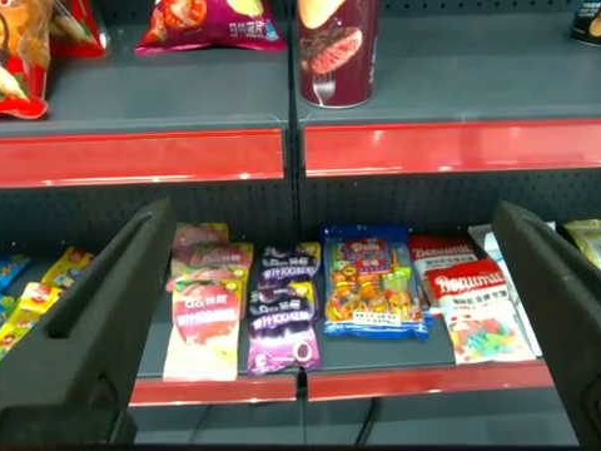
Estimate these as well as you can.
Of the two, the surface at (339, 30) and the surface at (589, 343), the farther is the surface at (339, 30).
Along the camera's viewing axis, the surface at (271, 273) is 28.6 inches out.
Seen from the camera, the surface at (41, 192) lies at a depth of 28.0 inches.
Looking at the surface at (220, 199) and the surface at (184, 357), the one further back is the surface at (220, 199).
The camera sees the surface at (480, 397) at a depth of 37.8 inches.
